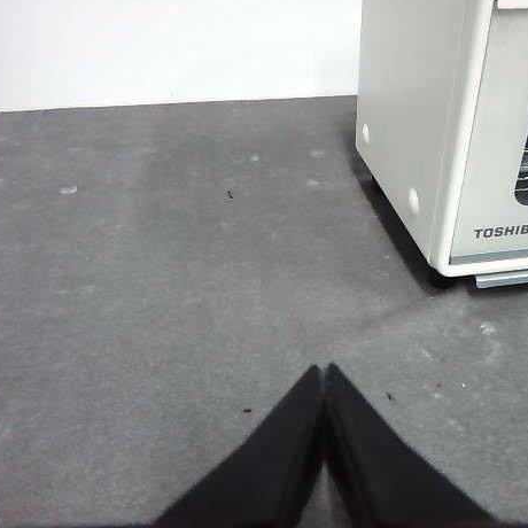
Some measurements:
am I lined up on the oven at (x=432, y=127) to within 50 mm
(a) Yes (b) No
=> (b) No
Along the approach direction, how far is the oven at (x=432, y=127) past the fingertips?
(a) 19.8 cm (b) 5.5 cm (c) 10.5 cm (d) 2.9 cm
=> (a) 19.8 cm
